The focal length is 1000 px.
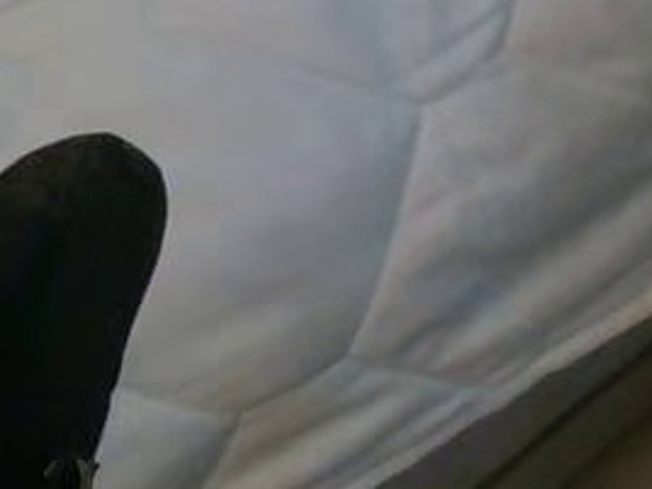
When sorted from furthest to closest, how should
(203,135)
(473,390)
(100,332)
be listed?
(473,390) > (203,135) > (100,332)

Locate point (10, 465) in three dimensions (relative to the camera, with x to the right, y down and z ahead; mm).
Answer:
(-21, 15, 71)

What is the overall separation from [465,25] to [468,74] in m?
0.01

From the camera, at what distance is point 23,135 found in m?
0.29

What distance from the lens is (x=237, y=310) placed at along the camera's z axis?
28.8 centimetres

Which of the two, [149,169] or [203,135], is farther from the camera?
[203,135]

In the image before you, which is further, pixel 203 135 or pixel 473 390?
pixel 473 390

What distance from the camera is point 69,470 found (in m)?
0.08

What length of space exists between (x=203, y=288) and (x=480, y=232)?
86 millimetres

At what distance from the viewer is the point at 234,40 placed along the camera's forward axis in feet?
0.96

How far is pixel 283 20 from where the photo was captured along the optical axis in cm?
29.5

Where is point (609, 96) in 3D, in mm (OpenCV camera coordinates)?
(90, -47, 307)

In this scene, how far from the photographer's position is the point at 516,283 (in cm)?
32.1

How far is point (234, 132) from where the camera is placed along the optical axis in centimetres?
28.9

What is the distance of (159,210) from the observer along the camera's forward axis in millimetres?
104

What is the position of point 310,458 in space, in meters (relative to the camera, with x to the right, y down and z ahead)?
(-0.004, 0.065, 0.318)

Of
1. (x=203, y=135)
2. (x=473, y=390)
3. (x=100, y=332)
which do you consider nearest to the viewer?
(x=100, y=332)

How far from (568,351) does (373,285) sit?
0.09 m

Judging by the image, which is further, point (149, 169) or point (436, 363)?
point (436, 363)

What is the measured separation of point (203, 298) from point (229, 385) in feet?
0.09

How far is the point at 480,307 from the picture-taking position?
12.56 inches

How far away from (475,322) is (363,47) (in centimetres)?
9.5

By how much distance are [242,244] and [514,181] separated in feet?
0.28
